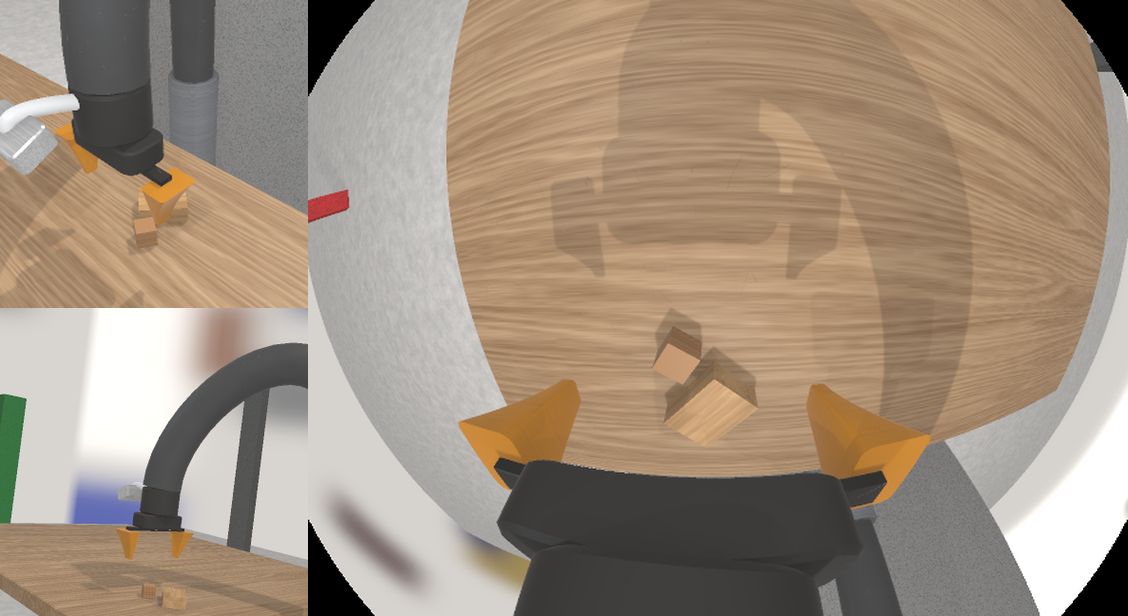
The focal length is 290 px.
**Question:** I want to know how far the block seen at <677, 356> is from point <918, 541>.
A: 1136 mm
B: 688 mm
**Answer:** B

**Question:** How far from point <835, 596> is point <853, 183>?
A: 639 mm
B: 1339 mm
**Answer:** A

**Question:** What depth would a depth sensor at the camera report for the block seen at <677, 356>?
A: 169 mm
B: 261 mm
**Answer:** A

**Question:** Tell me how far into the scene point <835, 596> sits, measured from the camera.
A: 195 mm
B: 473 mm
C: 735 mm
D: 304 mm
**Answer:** D

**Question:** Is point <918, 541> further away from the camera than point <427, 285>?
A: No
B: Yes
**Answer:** A

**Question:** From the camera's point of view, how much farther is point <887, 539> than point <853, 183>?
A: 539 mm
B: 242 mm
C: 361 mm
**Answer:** B

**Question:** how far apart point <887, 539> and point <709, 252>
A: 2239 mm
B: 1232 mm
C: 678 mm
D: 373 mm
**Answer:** C

